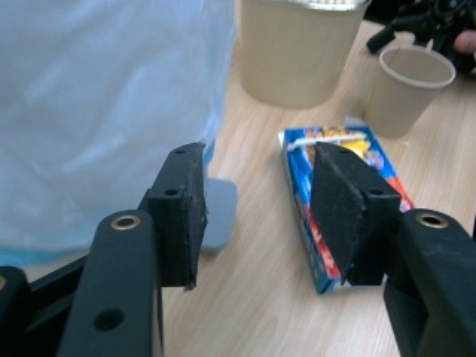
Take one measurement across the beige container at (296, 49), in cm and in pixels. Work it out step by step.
True size ≈ 12.5 cm
Opposite edges: (241, 55), (348, 55)
Apparent size = 348 - 241 = 107 px
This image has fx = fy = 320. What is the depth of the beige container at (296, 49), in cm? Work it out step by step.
Distance = focal length × true size / apparent size = 320 × 12.5 / 107 = 37.4 cm
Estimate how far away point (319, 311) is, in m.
0.259
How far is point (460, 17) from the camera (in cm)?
39.3
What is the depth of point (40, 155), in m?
0.104
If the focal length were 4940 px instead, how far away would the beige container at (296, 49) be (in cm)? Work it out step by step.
Distance = focal length × true size / apparent size = 4940 × 12.5 / 107 = 577.1 cm
